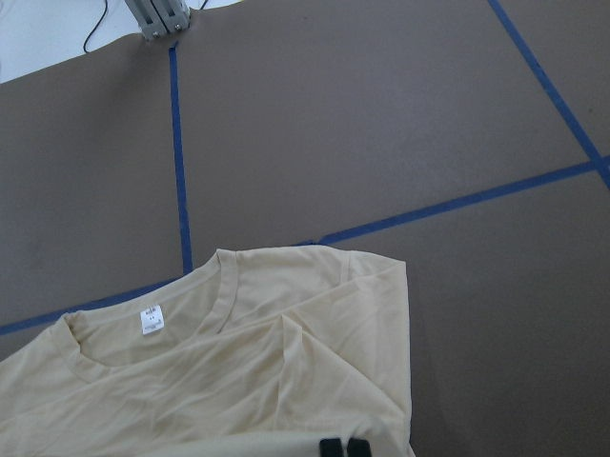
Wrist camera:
Question: Give me the depth of the spot at pixel (499, 197). Report lengths in cm. Leave out the unit.
Answer: 39.8

Question: Let me check the distance from the spot at pixel (552, 140) to the spot at pixel (32, 98). Report lengths in cm. Leave out the unit.
Answer: 66.0

Question: Which one is farther, camera-wise: the spot at pixel (552, 140) or the spot at pixel (119, 59)?
Answer: spot at pixel (119, 59)

Question: How far off is the spot at pixel (552, 69) from whoever took this picture? Report lengths in cm. Leave out the unit.
Answer: 45.1

Question: Does the spot at pixel (194, 180) appear closer to the camera than the spot at pixel (32, 98) in this picture?
Answer: Yes

